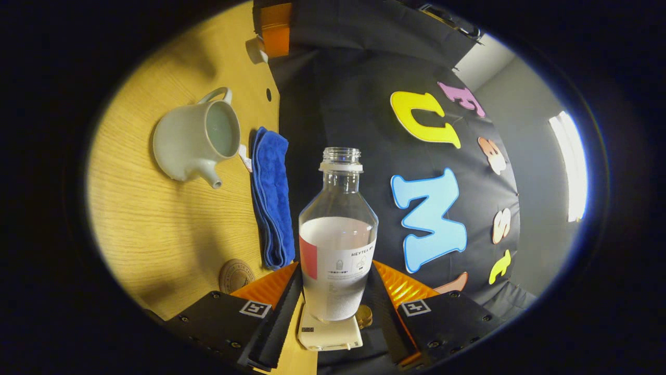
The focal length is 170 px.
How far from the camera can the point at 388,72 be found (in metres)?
0.527

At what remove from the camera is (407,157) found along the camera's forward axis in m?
0.513

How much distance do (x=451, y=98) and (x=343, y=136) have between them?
654 millimetres

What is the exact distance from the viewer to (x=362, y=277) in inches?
3.93

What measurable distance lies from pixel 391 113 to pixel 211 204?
0.655 m

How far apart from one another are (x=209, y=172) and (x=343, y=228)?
9.3cm

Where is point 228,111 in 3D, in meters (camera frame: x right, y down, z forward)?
(-0.086, -0.074, 0.102)

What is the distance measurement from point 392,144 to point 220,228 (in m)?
0.546

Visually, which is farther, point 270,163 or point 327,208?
point 270,163

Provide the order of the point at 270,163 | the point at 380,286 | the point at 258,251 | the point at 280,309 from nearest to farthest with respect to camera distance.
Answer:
1. the point at 280,309
2. the point at 380,286
3. the point at 258,251
4. the point at 270,163

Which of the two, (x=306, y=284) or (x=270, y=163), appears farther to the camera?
(x=270, y=163)

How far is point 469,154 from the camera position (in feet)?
1.808

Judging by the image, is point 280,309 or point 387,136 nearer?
point 280,309

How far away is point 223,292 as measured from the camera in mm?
114

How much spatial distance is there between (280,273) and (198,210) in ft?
0.345

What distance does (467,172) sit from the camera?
533mm

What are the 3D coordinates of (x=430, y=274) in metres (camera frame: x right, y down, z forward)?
(0.343, 0.330, 0.450)

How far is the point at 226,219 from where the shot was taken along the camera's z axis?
172 millimetres

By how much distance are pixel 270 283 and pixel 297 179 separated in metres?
0.419

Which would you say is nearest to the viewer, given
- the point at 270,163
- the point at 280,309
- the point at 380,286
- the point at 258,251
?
the point at 280,309

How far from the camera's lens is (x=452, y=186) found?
0.507m

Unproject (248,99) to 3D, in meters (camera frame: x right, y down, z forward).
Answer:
(-0.181, -0.225, 0.275)

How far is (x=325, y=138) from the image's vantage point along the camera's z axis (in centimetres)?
55.3
